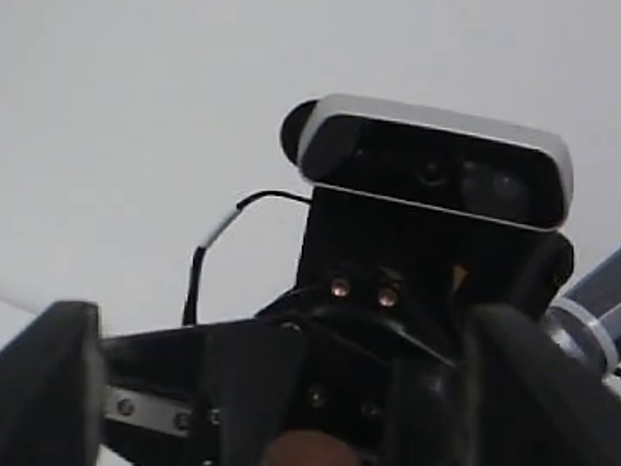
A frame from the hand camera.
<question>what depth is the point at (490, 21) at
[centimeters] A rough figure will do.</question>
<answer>61 centimeters</answer>
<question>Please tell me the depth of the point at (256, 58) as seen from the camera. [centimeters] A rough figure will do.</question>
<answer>66 centimeters</answer>
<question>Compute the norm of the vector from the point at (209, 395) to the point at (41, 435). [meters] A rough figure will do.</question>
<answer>0.10 meters</answer>
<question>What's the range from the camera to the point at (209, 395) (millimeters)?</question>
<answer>208 millimeters</answer>
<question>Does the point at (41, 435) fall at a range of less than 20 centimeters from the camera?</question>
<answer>Yes</answer>
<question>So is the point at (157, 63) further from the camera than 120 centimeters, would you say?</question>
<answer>No</answer>
